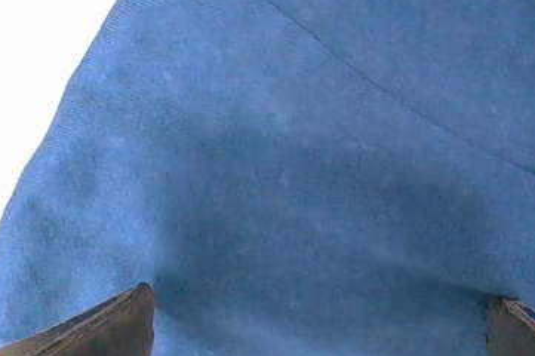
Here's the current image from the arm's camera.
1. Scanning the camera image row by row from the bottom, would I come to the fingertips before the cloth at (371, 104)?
Yes
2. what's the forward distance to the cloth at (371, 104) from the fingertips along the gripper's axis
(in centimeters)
2.6cm
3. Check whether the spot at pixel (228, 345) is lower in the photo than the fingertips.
Yes
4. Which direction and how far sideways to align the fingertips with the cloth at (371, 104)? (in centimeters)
Right 1.2cm
